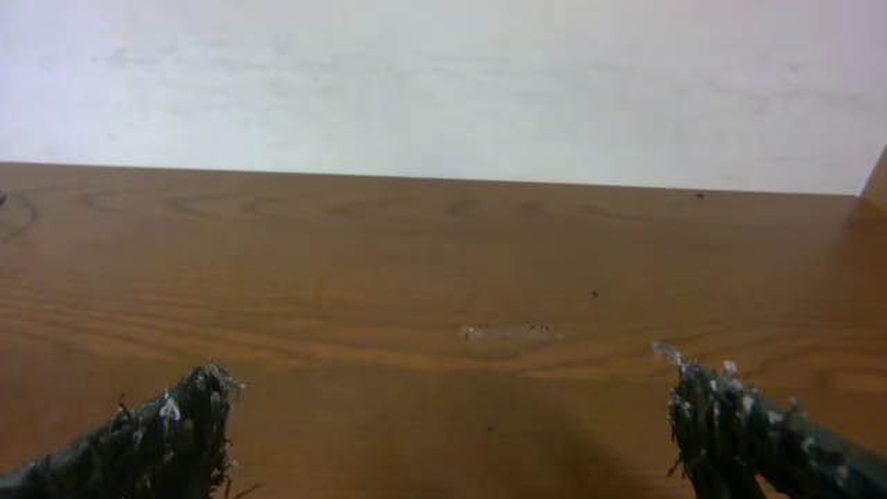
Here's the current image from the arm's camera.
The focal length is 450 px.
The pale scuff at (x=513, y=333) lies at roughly 36 cm from the camera.
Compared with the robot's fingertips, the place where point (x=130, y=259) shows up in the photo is higher.
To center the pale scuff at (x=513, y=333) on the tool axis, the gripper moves 6 cm to the right and 14 cm down.
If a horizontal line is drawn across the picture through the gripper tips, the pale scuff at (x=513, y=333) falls above it.
